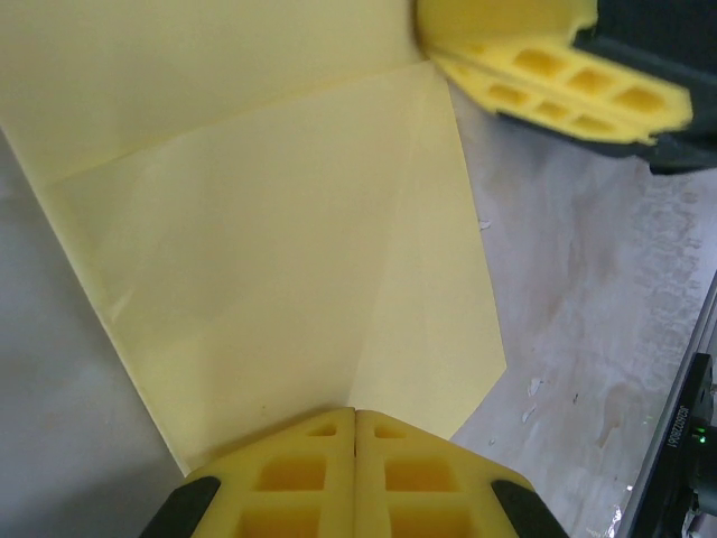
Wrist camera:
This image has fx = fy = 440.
[request] From this photo, how wide is the yellow paper at (280, 262)?
[reply] 0.059 metres.
